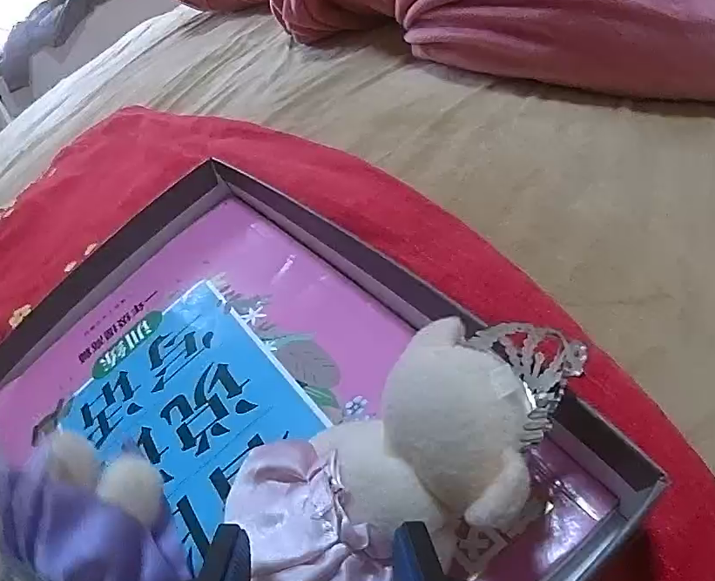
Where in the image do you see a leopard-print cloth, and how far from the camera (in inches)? I can't tell, because I don't see any leopard-print cloth.
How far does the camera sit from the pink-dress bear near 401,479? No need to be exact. 5 inches
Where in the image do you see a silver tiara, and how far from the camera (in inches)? 540,357, 5 inches
